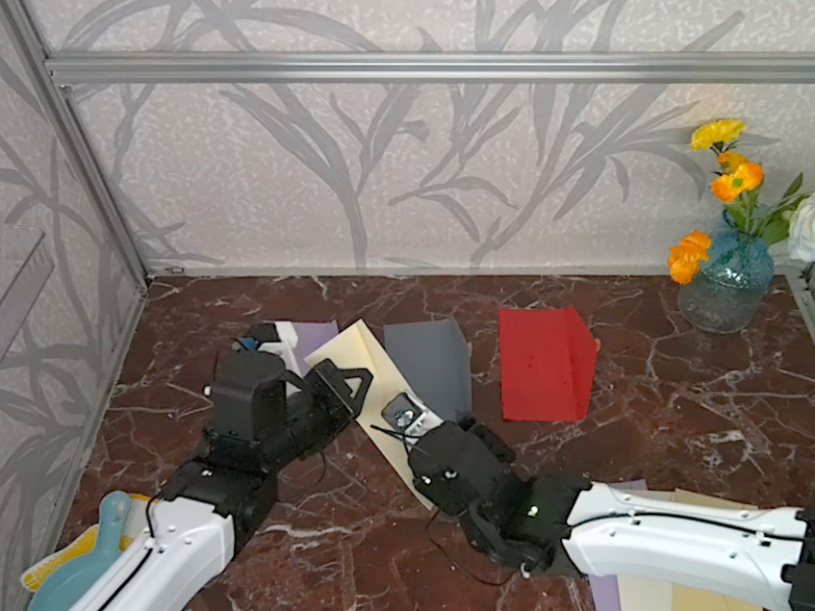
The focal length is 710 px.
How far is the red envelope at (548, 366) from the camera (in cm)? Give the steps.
Real span ~ 14.7 cm
Opposite edges: (501, 368), (596, 363)
Apparent span = sqrt((596 - 501)**2 + (368 - 363)**2) = 95 px
Depth = focal length * real span / apparent span = 710 * 14.7 / 95 = 109.9 cm
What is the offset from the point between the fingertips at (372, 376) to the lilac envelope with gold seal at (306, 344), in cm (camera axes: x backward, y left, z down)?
3.4, 7.1, -3.8
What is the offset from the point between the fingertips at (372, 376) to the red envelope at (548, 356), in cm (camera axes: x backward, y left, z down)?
-29.8, -24.8, -1.4
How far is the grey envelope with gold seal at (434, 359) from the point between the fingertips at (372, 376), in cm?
30.2
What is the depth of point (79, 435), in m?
1.083
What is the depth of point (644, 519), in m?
0.551
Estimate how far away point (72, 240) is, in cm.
107.0
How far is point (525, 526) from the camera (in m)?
0.602
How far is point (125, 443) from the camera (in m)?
1.024
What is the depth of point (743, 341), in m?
1.146
